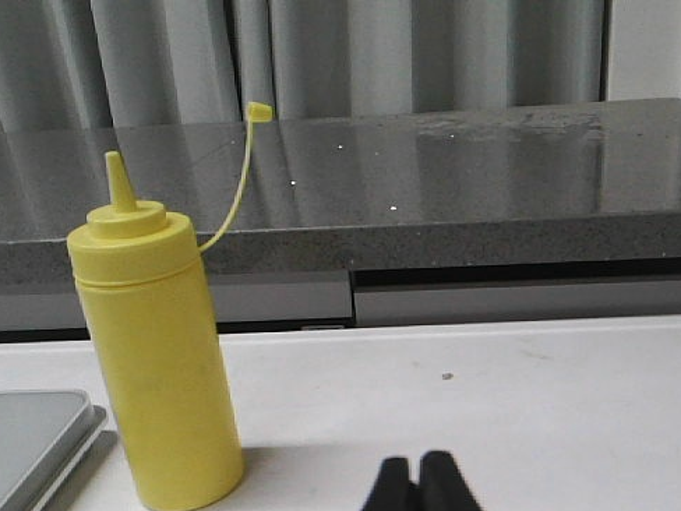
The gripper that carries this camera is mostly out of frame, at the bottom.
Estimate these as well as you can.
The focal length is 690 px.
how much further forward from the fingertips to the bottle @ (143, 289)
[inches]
~8.8 in
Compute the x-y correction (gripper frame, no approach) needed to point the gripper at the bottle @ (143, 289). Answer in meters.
0.138 m left, 0.034 m down
